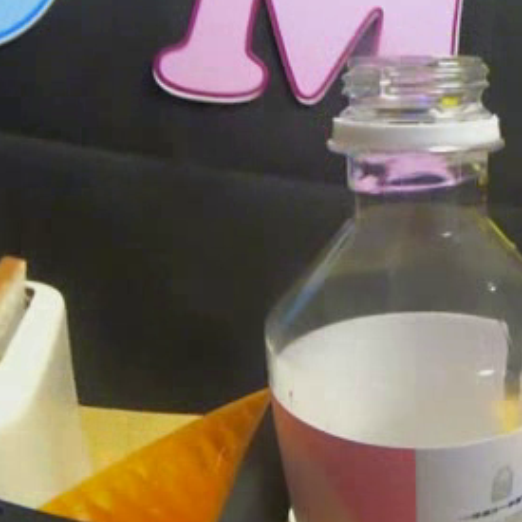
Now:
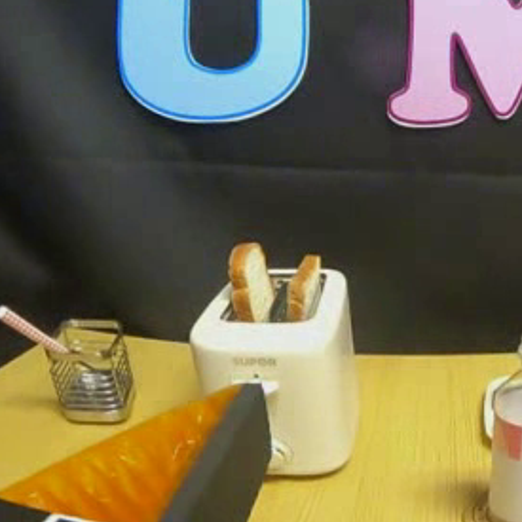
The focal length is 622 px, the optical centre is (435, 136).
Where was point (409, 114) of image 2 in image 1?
[182, 80]
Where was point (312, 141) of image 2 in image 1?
[48, 99]
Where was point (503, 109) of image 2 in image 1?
[308, 90]
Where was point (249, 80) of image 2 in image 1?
out of view
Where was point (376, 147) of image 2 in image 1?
[131, 118]
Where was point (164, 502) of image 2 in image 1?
on the gripper
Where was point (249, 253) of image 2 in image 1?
out of view
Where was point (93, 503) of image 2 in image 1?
on the gripper
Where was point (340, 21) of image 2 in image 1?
out of view
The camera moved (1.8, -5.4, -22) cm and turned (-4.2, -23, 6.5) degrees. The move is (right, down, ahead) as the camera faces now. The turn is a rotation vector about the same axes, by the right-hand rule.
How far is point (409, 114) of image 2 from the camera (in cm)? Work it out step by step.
Same point in image 1: (182, 80)
Lens distortion: too large to triangulate
Estimated depth ≈ 80.1 cm
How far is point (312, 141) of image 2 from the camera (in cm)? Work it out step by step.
Same point in image 1: (48, 99)
Lens distortion: too large to triangulate
Estimated depth ≈ 78.6 cm
